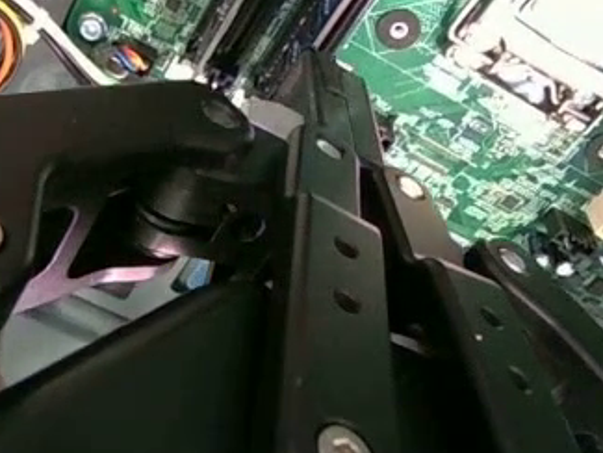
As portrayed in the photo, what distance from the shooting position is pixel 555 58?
0.20 m

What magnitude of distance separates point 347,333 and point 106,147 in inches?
1.56

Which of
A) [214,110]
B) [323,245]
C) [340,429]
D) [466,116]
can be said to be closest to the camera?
[340,429]

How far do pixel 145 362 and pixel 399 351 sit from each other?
0.117 ft

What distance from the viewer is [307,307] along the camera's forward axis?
3.13 inches

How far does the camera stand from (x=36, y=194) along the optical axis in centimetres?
8.0

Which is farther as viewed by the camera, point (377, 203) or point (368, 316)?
point (377, 203)

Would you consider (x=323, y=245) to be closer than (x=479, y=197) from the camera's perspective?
Yes

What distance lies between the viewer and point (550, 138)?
22.1 centimetres

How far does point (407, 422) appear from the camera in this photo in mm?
84

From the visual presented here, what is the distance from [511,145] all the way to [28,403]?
186 mm

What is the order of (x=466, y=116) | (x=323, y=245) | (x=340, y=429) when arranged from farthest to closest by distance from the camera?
(x=466, y=116)
(x=323, y=245)
(x=340, y=429)

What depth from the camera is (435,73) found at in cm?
20.8

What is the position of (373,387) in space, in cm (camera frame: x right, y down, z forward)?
(0.7, 1.6, 7.4)

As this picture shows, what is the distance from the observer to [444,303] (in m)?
0.10

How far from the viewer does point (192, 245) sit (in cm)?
11.2

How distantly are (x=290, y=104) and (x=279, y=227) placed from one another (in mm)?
64

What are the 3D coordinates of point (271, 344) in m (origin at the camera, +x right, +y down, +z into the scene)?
(-0.003, 0.012, 0.077)

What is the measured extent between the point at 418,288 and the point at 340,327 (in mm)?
27

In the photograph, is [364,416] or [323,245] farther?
[323,245]

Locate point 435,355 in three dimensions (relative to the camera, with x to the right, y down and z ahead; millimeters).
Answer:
(16, 16, 94)

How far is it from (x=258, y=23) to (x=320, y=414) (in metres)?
0.14

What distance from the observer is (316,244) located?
0.09m
